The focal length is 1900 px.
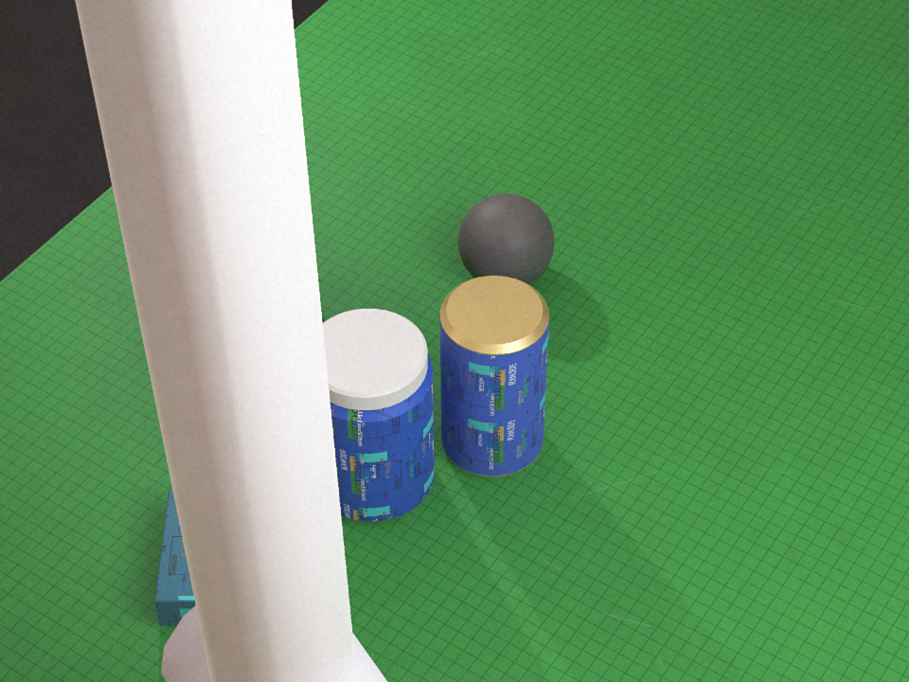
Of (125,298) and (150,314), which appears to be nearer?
(150,314)

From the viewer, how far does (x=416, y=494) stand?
1.18 metres

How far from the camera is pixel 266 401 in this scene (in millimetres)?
707

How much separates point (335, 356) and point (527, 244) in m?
0.21

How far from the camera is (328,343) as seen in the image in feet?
3.70

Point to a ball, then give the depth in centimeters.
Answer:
[507,238], 127.8 centimeters

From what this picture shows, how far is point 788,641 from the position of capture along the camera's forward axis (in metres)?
1.12

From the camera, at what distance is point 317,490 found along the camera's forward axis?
0.76 meters

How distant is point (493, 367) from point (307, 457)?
15.58 inches

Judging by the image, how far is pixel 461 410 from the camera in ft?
3.84

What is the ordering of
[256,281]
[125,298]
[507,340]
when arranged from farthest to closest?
[125,298]
[507,340]
[256,281]

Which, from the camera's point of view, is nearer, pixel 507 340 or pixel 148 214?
pixel 148 214

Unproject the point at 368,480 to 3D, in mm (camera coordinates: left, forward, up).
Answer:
(52, 1150, -85)

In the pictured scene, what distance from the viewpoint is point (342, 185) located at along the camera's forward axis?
140.2 centimetres

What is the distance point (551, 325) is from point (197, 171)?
702 millimetres

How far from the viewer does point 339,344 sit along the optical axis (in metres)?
1.13

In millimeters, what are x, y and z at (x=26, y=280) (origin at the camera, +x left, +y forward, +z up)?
(301, 1334, 42)

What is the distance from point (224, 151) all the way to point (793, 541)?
2.145 ft
